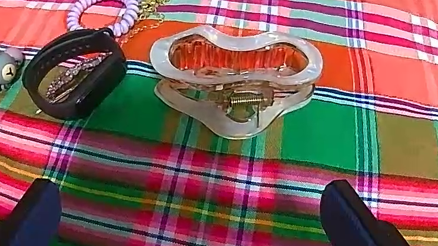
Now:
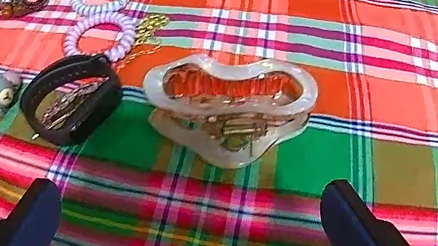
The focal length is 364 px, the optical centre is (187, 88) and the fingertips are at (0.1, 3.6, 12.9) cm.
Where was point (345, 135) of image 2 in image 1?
[349, 107]
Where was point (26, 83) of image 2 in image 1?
[29, 59]
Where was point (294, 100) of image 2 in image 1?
[298, 71]
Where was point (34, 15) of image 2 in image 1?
out of view
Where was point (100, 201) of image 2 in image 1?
[107, 174]
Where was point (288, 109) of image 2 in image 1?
[294, 79]
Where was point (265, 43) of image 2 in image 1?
[268, 18]
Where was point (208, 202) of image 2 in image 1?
[216, 173]
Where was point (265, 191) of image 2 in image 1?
[272, 161]
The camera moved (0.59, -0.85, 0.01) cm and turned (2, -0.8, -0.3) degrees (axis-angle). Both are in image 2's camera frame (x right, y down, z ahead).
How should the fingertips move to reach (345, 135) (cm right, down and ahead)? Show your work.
Same point in image 1: (349, 107)
Lens distortion: too large to triangulate
Depth ~ 19.4 cm
Right of the camera ~ 9.1 cm
Down from the camera ~ 2.7 cm
Offset = (right, down, depth) - fingertips = (9.1, 2.7, 19.4) - (0.1, 3.6, 12.9) = (9.0, -0.9, 6.5) cm
Between the fingers? no
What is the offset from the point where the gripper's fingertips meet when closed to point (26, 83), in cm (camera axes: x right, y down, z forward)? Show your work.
Same point in image 1: (29, 59)
Lens distortion: too large to triangulate
Depth ~ 23.3 cm
Right of the camera ~ -11.0 cm
Down from the camera ~ -0.3 cm
Offset = (right, down, depth) - fingertips = (-11.0, -0.3, 23.3) - (0.1, 3.6, 12.9) = (-11.1, -3.9, 10.4) cm
Between the fingers? no
